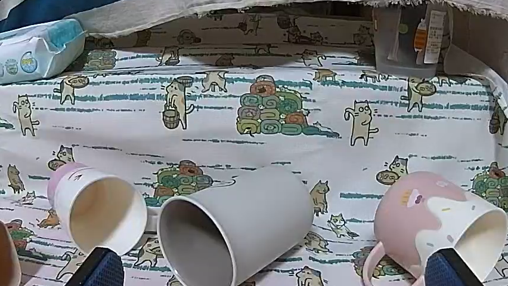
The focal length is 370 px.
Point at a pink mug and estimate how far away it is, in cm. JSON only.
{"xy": [425, 214], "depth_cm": 25.2}
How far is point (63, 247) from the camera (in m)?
0.306
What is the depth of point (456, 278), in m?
0.088
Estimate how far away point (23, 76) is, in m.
0.363
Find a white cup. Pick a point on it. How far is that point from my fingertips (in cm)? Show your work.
Where the fingertips would meet: pixel (278, 245), depth: about 12.9 cm
White cup: pixel (239, 217), depth: about 24.7 cm
Forward = object depth - fingertip depth = 24.7 - 12.9 = 11.8 cm
Right of the fingertips: about -2.5 cm
Down from the fingertips: about 1.3 cm
Total distance = sqrt(forward^2 + right^2 + down^2) = sqrt(11.8^2 + (-2.5)^2 + 1.3^2) = 12.1 cm
